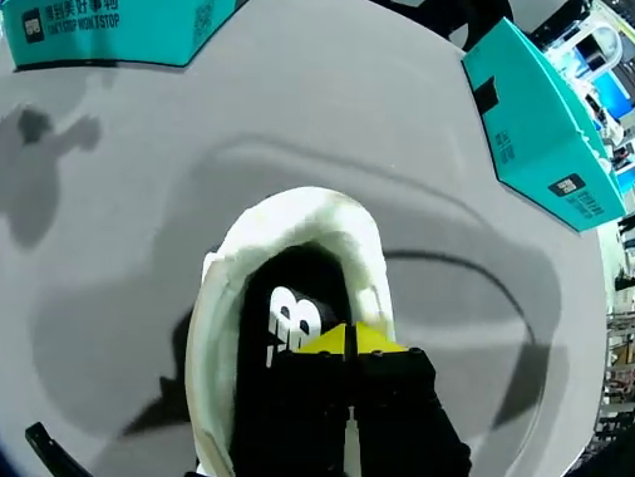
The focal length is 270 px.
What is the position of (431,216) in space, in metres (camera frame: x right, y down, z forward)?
(0.107, -0.021, 0.235)

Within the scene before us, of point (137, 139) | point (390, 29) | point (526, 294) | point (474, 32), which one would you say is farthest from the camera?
point (474, 32)

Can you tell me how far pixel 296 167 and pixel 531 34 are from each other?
1.89m

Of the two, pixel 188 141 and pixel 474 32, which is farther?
pixel 474 32

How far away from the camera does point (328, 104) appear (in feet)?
0.78

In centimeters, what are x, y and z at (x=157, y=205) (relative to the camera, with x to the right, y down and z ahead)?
(-11.6, -2.2, 16.6)

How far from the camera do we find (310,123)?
0.734 ft

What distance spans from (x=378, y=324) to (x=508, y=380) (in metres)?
0.24

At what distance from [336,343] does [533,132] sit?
1.122ft

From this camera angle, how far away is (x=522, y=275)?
10.31 inches

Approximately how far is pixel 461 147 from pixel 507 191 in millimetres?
98

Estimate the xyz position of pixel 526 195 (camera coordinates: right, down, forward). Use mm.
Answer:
(309, -63, 304)

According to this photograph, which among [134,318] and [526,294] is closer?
[134,318]

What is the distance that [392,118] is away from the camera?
0.848 ft

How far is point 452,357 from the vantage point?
202 mm

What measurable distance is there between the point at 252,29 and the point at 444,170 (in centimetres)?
28.5

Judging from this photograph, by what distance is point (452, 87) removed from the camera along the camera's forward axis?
1.083 feet

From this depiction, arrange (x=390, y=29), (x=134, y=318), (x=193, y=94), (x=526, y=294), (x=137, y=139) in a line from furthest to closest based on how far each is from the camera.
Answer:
(x=390, y=29)
(x=526, y=294)
(x=193, y=94)
(x=137, y=139)
(x=134, y=318)

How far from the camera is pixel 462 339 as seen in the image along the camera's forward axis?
210 mm

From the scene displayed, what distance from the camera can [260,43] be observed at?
0.24m

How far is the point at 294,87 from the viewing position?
23.1cm

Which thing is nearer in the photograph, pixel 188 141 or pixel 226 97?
pixel 188 141

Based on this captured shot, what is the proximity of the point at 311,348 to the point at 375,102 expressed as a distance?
26.0 centimetres
